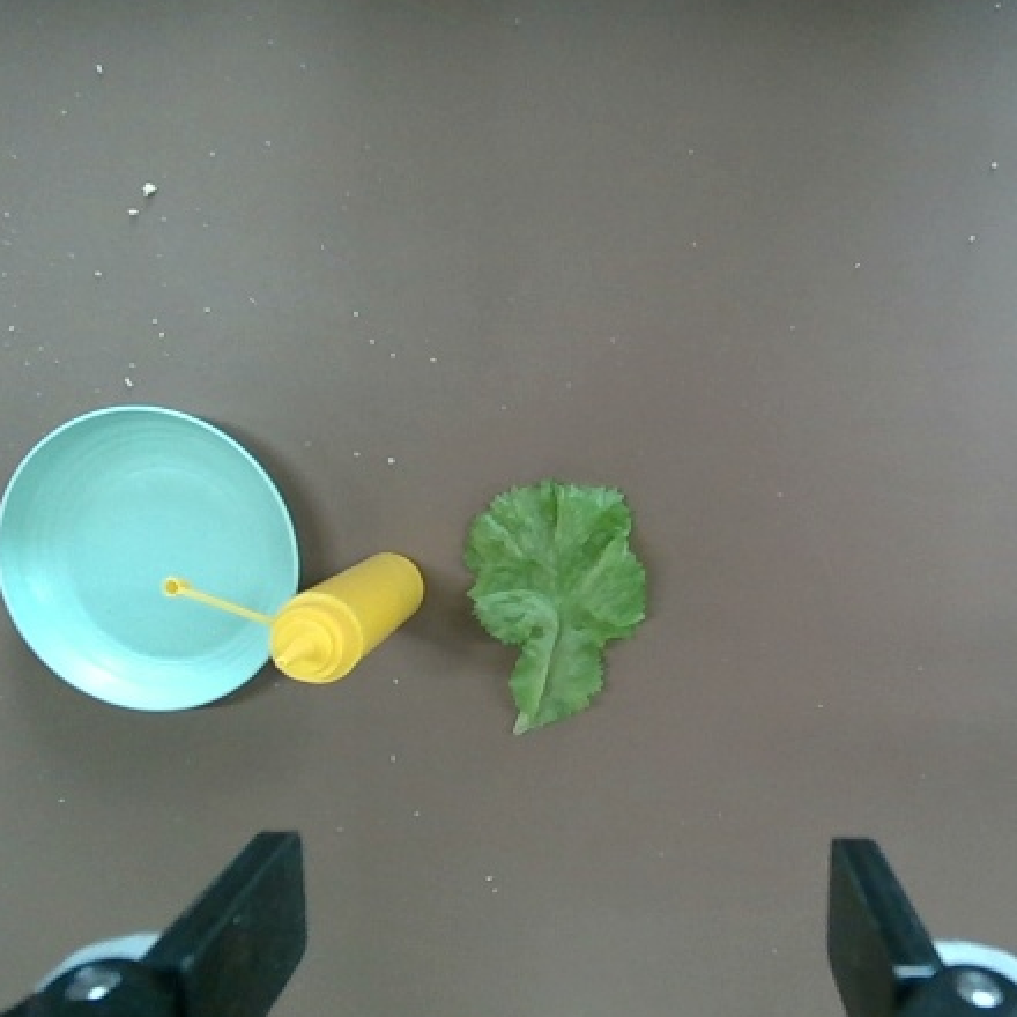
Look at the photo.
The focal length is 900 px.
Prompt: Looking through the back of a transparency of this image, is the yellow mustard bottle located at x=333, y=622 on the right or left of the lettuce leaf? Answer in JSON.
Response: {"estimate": "right"}

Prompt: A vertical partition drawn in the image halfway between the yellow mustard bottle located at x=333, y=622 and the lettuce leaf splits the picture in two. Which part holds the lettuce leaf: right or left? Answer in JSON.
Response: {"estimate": "right"}

